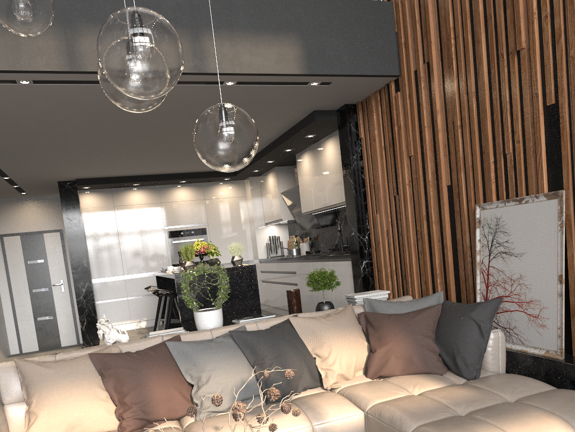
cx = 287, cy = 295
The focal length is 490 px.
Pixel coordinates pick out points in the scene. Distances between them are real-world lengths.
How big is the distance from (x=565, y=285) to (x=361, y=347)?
4.29ft

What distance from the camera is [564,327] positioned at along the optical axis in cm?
292

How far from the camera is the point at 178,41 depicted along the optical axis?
1.38 metres

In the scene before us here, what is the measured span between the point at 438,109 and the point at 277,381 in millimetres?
2441

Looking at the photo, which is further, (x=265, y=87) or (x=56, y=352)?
(x=56, y=352)

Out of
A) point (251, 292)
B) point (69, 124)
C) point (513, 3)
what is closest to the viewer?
point (513, 3)

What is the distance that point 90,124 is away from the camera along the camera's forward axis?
15.1 feet

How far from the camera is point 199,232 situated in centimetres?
839

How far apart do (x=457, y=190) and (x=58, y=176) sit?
564 centimetres

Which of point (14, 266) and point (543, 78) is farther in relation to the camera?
point (14, 266)

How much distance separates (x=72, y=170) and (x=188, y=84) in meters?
3.47

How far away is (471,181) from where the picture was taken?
358 centimetres

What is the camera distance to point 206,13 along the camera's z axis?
3620 millimetres

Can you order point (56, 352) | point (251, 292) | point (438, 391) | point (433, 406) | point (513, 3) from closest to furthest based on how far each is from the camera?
point (433, 406), point (438, 391), point (513, 3), point (251, 292), point (56, 352)

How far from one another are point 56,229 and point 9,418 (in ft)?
21.3

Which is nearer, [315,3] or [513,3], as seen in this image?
[513,3]

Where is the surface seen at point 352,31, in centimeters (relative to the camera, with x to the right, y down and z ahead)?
(54, -217, 403)

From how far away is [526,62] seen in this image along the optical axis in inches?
118

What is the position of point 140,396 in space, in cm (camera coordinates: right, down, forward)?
(-83, 57, 277)

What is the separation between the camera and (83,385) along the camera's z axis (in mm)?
2774

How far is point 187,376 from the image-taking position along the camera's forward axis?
9.72 feet

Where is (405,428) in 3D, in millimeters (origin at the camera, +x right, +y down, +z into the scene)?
(586, 654, 2437)

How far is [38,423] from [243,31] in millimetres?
3060
